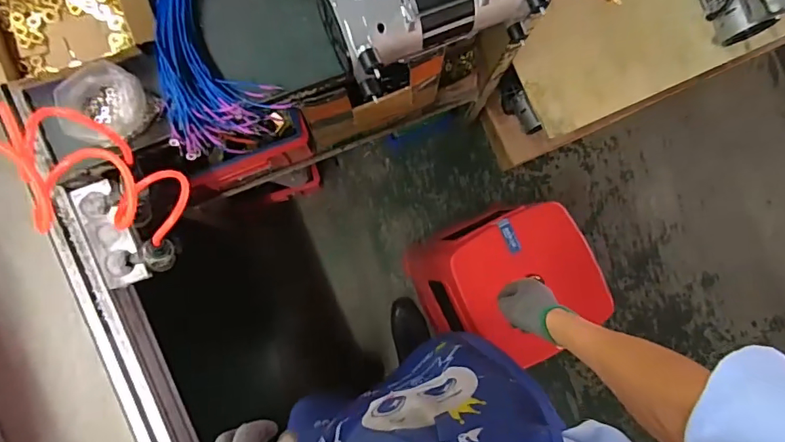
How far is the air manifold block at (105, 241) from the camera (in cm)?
70.5
